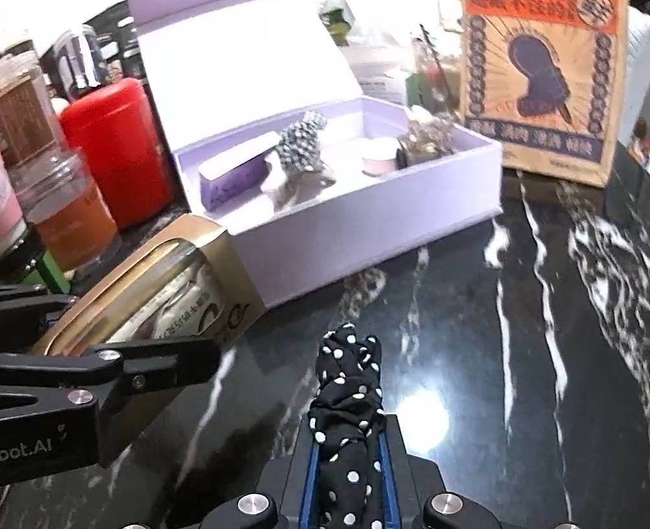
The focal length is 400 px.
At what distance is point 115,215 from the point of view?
386mm

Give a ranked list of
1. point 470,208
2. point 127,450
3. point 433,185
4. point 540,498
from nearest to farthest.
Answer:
point 540,498 → point 127,450 → point 433,185 → point 470,208

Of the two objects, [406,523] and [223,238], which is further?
[223,238]

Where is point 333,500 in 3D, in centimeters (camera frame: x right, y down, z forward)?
(0.1, 6.0, 8.9)

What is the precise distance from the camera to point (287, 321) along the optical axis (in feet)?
0.80

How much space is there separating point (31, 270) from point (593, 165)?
0.51 meters

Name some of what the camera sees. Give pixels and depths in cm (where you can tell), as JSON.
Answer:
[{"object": "paper bag", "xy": [543, 60], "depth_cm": 28.4}, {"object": "gold box", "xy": [164, 287], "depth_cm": 13.6}, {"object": "black dotted cloth band", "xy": [348, 462]}, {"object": "purple box", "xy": [358, 228], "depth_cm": 25.5}]

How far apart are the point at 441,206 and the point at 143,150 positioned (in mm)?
300

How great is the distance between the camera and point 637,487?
11.5 cm

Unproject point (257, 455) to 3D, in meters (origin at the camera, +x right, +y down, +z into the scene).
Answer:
(-0.033, 0.090, 0.172)

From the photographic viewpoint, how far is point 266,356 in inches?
8.78

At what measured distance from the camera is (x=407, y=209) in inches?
10.37

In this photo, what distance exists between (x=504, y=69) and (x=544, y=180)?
113mm

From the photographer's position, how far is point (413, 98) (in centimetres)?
47.4

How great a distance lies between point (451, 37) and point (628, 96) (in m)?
0.30

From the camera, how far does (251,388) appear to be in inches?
8.13

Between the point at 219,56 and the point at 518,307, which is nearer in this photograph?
the point at 518,307

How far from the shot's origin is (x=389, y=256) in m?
0.28
